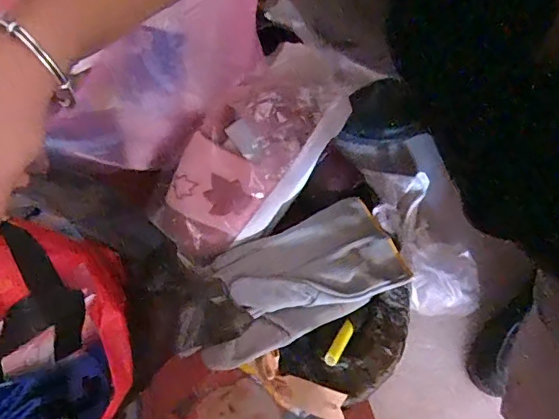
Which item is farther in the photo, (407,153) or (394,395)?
(407,153)

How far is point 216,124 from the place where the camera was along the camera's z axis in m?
0.548

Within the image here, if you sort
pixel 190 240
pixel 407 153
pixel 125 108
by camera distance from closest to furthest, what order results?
pixel 125 108
pixel 190 240
pixel 407 153

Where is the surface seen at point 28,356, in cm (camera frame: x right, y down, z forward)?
(-21.2, 12.4, 41.4)

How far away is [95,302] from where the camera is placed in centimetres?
44.4

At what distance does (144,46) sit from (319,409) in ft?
1.427

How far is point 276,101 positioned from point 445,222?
30.9 centimetres

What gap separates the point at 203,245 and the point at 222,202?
0.062 metres

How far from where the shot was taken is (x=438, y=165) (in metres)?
0.706

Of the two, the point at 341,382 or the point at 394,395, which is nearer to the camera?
the point at 341,382

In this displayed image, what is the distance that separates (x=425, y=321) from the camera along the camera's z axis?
25.46 inches

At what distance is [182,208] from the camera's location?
58.0 centimetres

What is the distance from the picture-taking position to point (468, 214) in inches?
27.08

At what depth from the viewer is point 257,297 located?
55.9 centimetres

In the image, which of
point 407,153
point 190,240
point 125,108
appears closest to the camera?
point 125,108

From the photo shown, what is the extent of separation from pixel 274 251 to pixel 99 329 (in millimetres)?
226

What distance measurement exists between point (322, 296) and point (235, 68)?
288 millimetres

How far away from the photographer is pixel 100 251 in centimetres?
45.9

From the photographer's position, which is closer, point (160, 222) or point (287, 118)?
point (287, 118)

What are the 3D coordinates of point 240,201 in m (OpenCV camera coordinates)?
(-0.046, -0.010, 0.576)

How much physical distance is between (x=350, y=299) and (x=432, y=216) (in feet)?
0.638

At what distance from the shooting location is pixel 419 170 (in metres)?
0.708

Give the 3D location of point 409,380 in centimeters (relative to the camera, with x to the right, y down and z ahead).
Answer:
(16.8, 22.2, 63.4)
